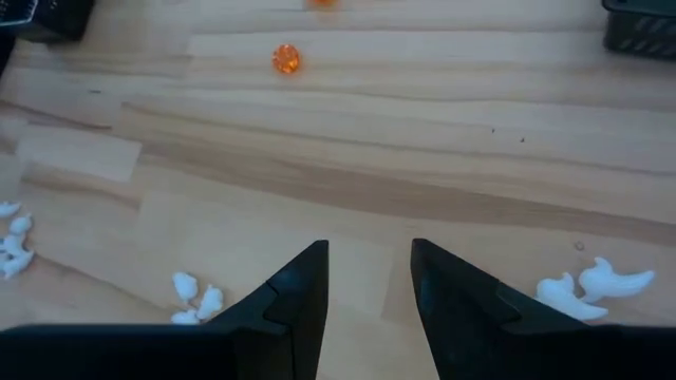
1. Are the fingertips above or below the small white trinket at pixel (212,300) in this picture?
above
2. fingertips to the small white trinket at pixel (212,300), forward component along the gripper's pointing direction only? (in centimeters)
approx. 12 cm
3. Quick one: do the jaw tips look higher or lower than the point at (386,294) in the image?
higher
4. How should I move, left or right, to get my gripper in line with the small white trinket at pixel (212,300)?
left
